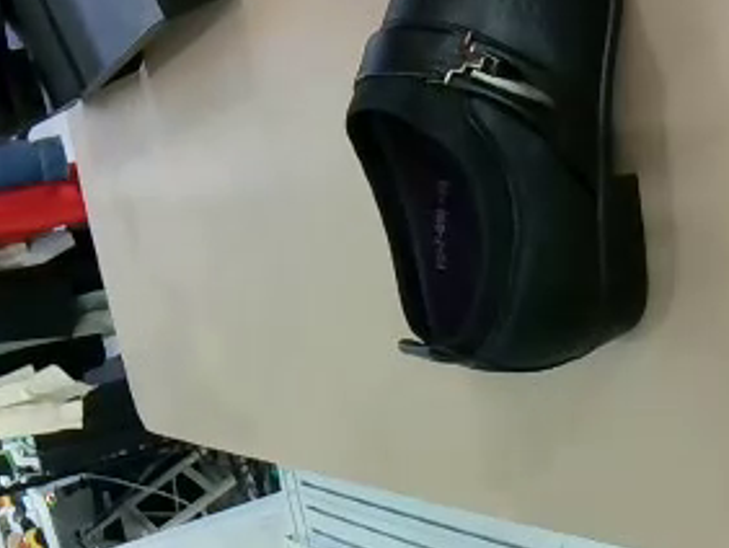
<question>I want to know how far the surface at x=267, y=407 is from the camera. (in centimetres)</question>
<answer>77.8 centimetres</answer>
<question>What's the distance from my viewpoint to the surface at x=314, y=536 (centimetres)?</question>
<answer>110.3 centimetres</answer>
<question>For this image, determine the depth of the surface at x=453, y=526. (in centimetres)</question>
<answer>83.3 centimetres</answer>
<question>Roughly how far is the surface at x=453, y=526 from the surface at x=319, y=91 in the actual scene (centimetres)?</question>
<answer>43.4 centimetres</answer>
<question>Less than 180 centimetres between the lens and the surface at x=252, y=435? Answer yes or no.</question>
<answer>yes</answer>
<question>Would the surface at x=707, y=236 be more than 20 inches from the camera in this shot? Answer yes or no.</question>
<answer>no</answer>
